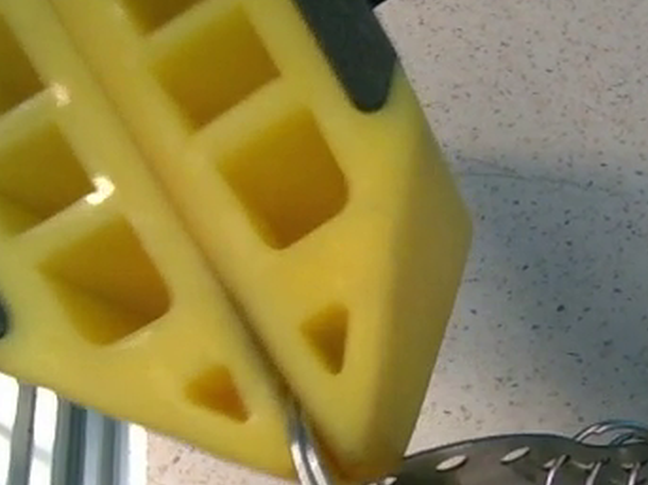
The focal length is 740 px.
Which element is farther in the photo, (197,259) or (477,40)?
(477,40)

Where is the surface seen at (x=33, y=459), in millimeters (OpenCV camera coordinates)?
(-124, 93, 322)

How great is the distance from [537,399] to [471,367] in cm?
3.2

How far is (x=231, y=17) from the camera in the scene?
7.5 centimetres

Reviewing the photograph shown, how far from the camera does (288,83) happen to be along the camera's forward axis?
0.073m

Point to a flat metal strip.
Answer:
(469, 467)

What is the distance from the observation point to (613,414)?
0.962ft

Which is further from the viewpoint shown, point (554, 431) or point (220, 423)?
point (554, 431)

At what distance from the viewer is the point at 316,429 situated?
71mm

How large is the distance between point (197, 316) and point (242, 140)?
0.057 feet

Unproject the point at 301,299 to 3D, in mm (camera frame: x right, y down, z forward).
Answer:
(-2, 5, 70)

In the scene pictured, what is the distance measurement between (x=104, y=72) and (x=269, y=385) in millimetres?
35

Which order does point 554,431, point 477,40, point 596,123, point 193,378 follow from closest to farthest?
1. point 193,378
2. point 554,431
3. point 596,123
4. point 477,40

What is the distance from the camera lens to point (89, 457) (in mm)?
320

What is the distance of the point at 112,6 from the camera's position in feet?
0.252

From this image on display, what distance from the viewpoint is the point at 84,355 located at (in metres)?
0.074

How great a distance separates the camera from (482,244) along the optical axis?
14.20 inches
